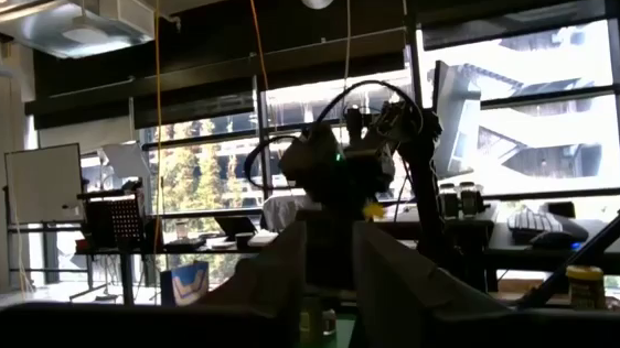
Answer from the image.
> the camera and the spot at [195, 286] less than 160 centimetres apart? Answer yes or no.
no
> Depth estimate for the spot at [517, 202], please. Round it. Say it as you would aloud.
three hundred seven centimetres
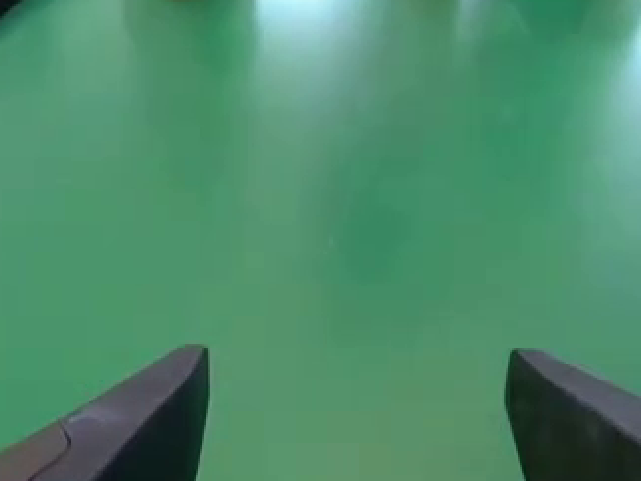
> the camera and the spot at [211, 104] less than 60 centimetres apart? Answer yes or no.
yes
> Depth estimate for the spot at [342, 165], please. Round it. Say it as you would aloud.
thirty centimetres
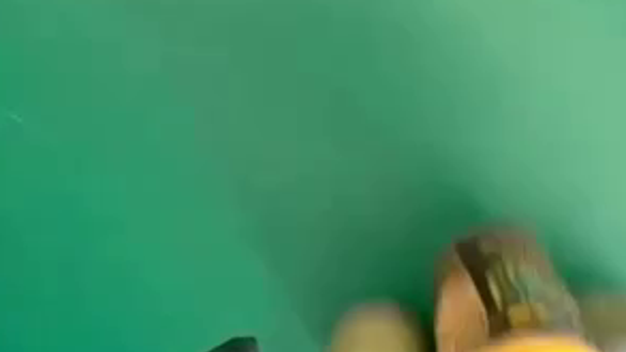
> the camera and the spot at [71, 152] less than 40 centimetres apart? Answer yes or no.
yes
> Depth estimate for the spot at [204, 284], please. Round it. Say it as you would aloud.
twenty-nine centimetres
